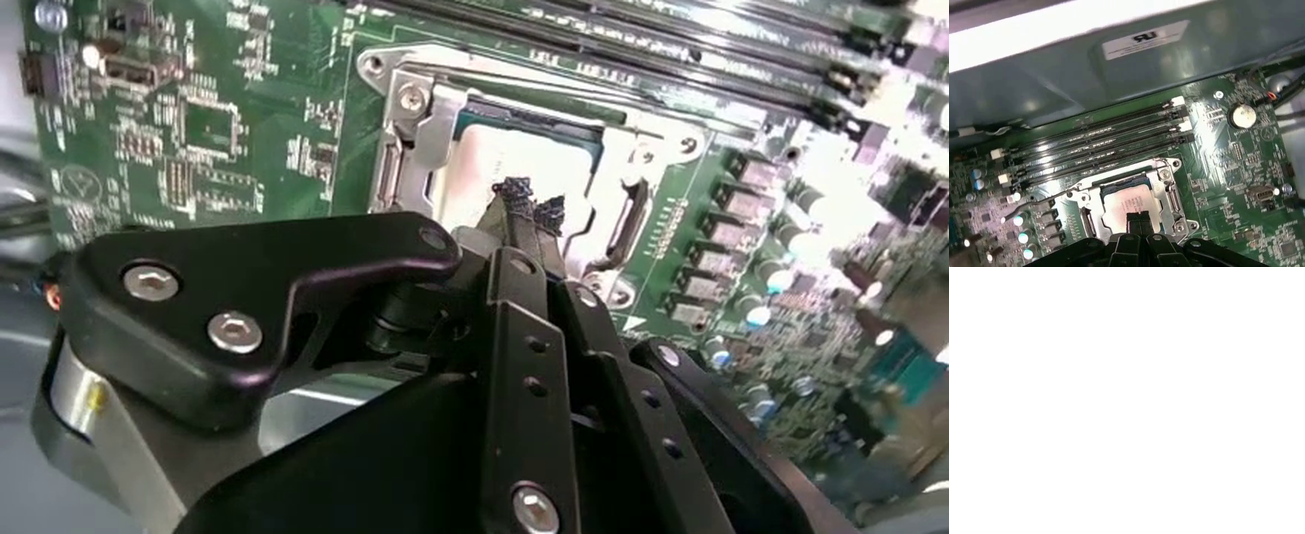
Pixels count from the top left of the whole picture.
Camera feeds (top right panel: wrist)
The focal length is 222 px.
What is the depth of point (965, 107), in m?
0.101
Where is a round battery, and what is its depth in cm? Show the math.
Pixel: (1242, 115)
Edge pixels: (1227, 115), (1256, 115)
Size in the image = 1256 − 1227 = 29 px
Physical size ≈ 2.3 cm
Distance = focal length × physical size / size in the image = 222 × 2.3 / 29 = 17.6 cm
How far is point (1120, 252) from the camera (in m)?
0.092
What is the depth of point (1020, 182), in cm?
18.3
